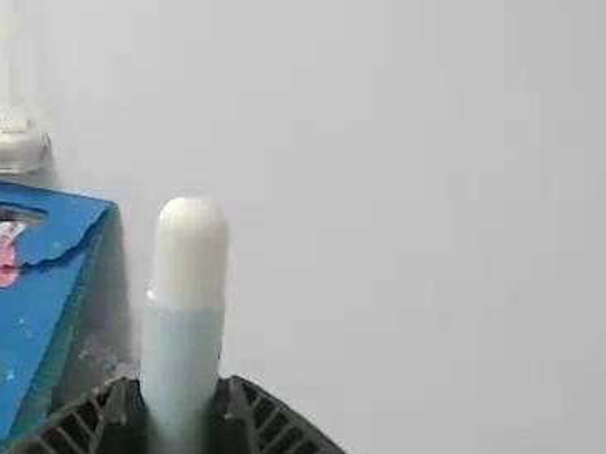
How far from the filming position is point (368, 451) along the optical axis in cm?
53.2

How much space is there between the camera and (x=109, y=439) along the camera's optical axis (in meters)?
0.11

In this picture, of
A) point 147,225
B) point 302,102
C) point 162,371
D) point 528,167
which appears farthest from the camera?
point 147,225

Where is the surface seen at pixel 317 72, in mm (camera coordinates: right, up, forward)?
(9, 100, 491)

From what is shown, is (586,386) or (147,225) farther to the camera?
(147,225)

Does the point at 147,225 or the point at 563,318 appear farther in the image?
the point at 147,225

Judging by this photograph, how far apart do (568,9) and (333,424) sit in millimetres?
309

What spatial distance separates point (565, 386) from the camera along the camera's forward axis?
17.72 inches

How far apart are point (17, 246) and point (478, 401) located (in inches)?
15.06

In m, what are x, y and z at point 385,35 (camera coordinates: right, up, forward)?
(0.049, 0.115, 0.463)

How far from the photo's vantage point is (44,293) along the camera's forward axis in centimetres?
58.0

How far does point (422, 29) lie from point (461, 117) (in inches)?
2.22

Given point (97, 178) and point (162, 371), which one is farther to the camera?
point (97, 178)

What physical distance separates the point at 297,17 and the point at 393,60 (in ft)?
0.24

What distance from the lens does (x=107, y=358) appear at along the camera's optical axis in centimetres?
65.6

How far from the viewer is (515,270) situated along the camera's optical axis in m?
0.45

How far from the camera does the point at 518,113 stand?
43.3cm

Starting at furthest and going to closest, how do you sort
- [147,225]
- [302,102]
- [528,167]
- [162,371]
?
[147,225] > [302,102] > [528,167] > [162,371]

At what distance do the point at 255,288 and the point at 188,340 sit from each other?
0.43 m

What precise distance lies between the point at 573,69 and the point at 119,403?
361 mm

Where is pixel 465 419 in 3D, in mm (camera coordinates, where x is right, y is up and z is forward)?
(103, -123, 488)

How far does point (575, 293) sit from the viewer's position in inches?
17.18

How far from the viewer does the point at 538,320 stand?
451mm
